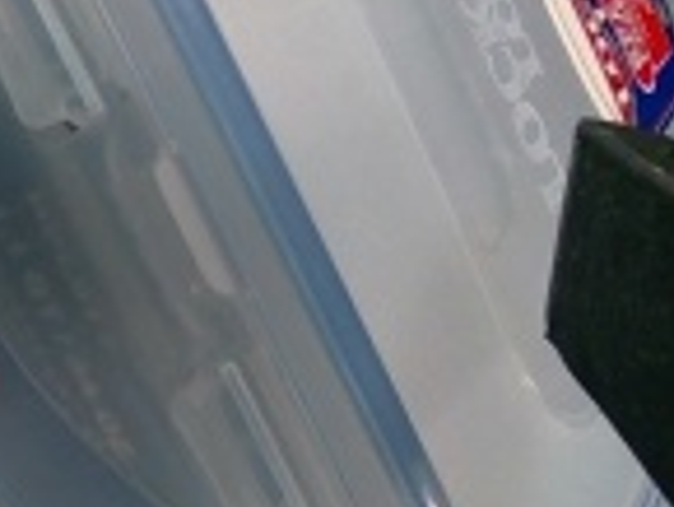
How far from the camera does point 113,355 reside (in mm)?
83

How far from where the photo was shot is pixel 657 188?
0.285ft

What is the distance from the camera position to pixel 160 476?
0.280ft

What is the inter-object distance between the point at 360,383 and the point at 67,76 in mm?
32

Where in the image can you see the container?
[299, 127]

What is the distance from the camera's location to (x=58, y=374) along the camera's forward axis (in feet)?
0.294

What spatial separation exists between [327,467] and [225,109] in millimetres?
29

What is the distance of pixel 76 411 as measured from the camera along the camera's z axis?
9.0 cm

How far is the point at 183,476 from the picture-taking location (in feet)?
0.272

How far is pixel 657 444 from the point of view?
8.8 centimetres

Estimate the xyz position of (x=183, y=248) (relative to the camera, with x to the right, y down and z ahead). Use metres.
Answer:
(-0.012, 0.000, 0.076)

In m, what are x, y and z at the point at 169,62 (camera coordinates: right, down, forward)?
(-0.012, -0.014, 0.072)

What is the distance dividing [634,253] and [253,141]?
1.38 inches

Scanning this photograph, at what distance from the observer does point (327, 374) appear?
0.077 m
